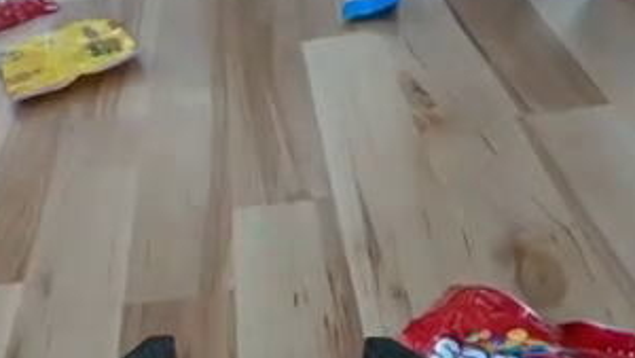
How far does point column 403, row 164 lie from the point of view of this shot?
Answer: 315 mm
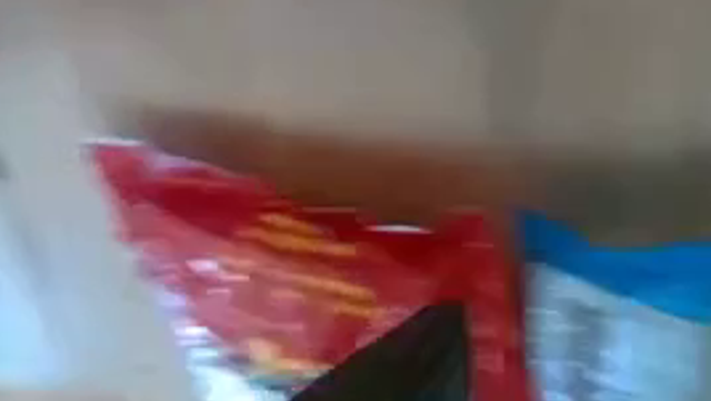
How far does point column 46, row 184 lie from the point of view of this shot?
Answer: 184 mm
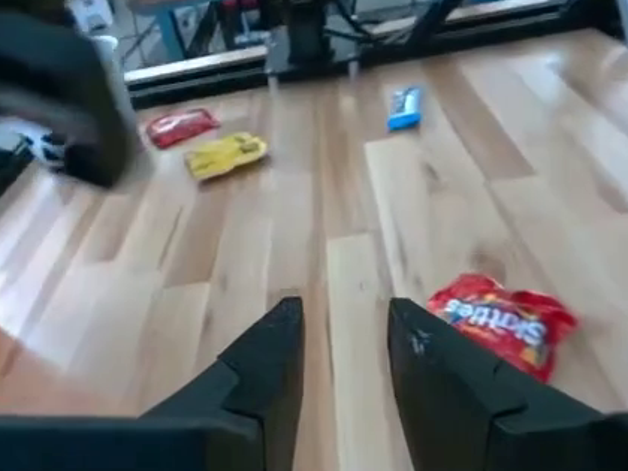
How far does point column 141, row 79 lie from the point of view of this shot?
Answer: 713 mm
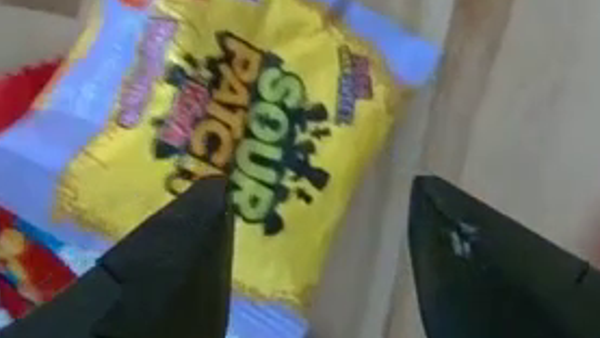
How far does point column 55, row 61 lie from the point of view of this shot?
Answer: 154 mm
